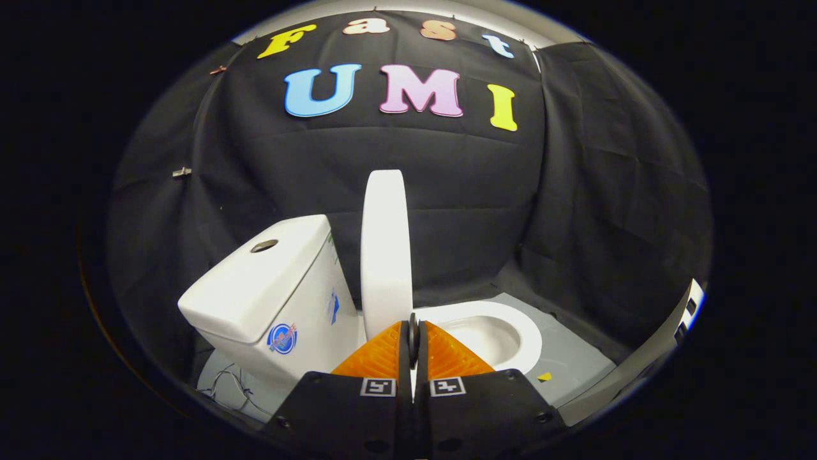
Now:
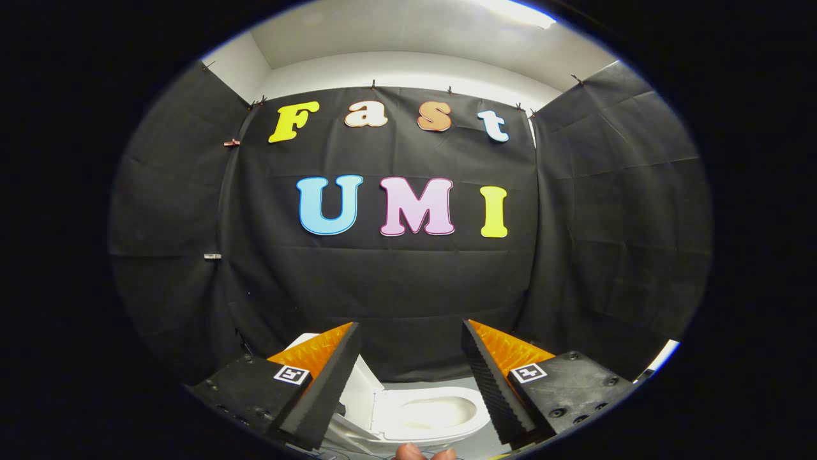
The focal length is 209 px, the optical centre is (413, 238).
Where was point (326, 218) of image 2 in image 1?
[316, 100]
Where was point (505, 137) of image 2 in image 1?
[510, 55]
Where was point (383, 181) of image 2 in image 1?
[384, 67]
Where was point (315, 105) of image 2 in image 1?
[312, 26]
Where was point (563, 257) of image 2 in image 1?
[573, 165]
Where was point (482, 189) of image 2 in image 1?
[490, 86]
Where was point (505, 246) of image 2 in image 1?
[515, 140]
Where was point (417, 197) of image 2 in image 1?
[422, 81]
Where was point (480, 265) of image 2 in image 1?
[489, 157]
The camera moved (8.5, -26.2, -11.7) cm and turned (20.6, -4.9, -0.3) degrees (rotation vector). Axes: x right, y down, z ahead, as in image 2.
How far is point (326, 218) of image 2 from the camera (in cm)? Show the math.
Same point in image 1: (316, 100)
Lens distortion: too large to triangulate
Estimated depth ≈ 91.1 cm
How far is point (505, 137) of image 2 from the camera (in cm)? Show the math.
Same point in image 1: (510, 55)
Lens distortion: too large to triangulate
Estimated depth ≈ 107.6 cm
